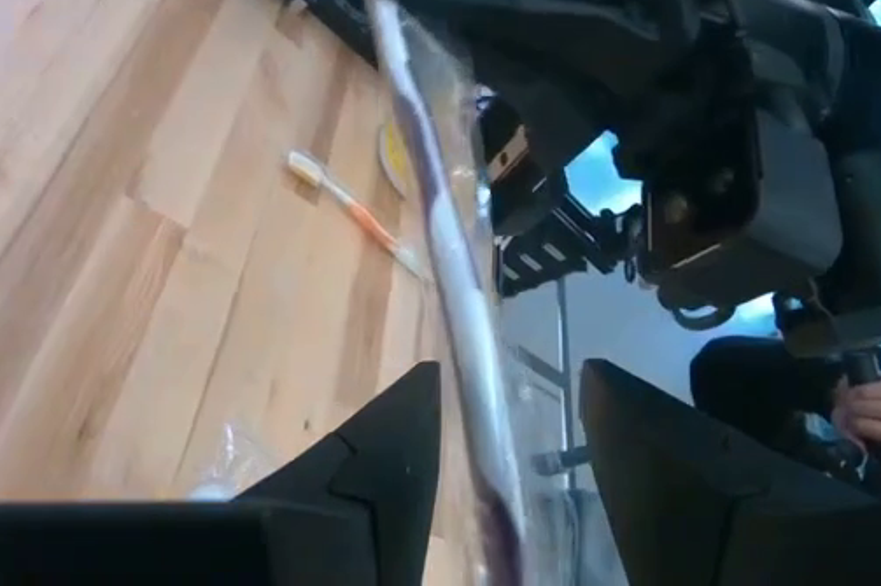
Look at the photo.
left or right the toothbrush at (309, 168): Left.
